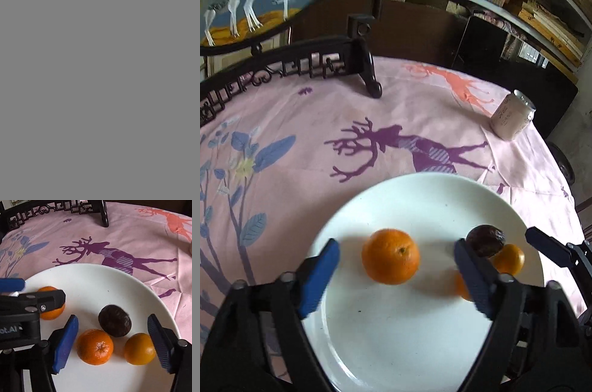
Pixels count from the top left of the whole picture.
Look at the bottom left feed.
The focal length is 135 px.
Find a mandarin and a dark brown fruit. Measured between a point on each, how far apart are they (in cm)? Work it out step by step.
Mandarin: at (95, 346), depth ≈ 12.2 cm
Dark brown fruit: at (115, 321), depth ≈ 14.1 cm
Difference in the image plane ≈ 3.0 cm
Depth difference = 14.1 − 12.2 = 1.9 cm
Distance = √(difference in the image plane² + depth difference²) = √(3.0² + 1.9²) = 3.6 cm
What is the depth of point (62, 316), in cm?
17.7
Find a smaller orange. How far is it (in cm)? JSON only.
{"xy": [139, 349], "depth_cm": 12.4}
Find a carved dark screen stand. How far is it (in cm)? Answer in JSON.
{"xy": [50, 209], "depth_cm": 34.3}
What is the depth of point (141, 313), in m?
0.17
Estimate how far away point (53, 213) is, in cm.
40.5
